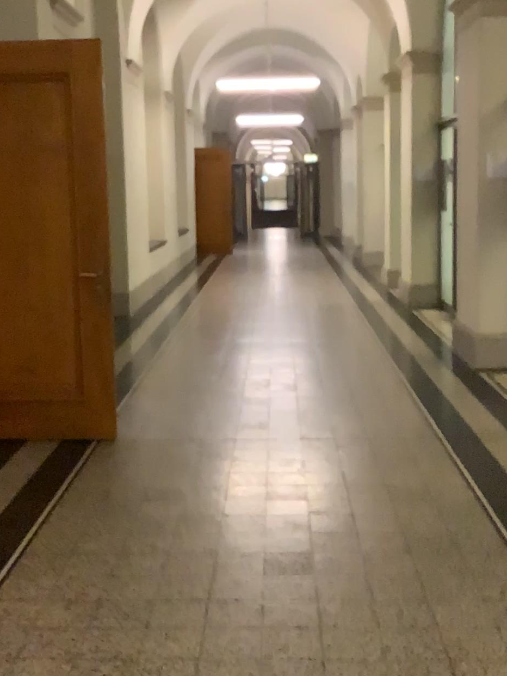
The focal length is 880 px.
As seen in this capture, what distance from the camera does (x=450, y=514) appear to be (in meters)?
4.04

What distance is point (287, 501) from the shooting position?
4201 millimetres

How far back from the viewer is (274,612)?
3.17 metres

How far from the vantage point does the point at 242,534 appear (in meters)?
3.84

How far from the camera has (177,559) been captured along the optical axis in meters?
3.61

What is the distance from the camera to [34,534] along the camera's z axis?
3889 millimetres

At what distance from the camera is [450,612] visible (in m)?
3.16

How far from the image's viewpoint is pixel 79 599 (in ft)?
10.8

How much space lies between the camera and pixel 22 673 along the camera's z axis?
2830mm
